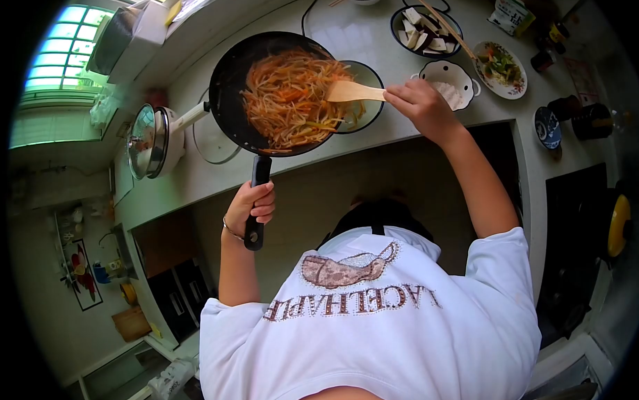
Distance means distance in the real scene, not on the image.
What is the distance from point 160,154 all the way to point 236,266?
554 millimetres

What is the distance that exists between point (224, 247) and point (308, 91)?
1.134ft

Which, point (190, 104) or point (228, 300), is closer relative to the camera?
point (228, 300)

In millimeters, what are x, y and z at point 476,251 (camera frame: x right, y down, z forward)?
(234, 77, 253)

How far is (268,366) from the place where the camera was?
0.586 feet

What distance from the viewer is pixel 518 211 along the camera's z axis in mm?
441

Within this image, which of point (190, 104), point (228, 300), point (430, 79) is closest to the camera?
point (228, 300)

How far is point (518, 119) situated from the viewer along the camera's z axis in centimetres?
34.7

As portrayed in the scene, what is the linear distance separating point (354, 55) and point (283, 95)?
1885 millimetres

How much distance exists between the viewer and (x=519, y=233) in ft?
0.67

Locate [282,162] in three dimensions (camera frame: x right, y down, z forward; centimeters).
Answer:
(-10.3, -10.2, 58.0)

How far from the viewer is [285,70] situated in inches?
15.35

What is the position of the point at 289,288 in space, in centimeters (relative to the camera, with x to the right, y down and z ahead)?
(-4.7, 13.5, 30.7)

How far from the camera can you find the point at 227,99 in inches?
14.19

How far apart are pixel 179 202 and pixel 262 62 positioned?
0.69 m

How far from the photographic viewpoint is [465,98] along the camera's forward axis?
370mm

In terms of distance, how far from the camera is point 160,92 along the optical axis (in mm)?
783

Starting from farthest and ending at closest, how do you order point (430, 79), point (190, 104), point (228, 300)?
1. point (190, 104)
2. point (430, 79)
3. point (228, 300)

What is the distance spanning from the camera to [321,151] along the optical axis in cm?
53.1

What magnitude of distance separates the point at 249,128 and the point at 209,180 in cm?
41.6

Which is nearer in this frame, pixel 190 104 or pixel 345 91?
pixel 345 91

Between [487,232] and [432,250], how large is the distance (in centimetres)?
20.6
